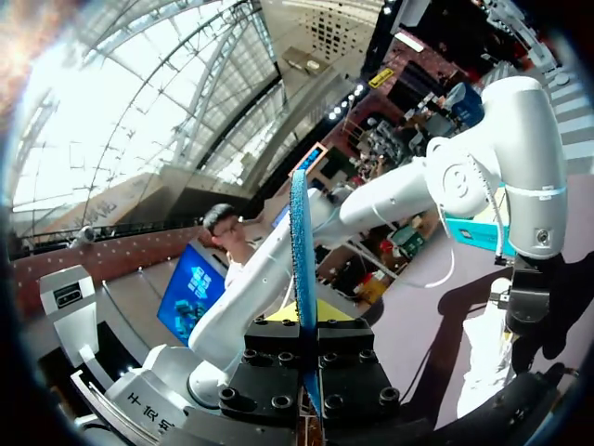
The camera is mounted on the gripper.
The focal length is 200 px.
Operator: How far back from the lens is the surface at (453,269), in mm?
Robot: 565
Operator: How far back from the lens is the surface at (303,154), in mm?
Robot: 6929
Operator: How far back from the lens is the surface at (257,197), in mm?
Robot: 7221
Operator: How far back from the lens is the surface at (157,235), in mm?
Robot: 2982
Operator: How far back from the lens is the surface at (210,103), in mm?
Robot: 3785
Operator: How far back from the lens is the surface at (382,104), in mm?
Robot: 4953
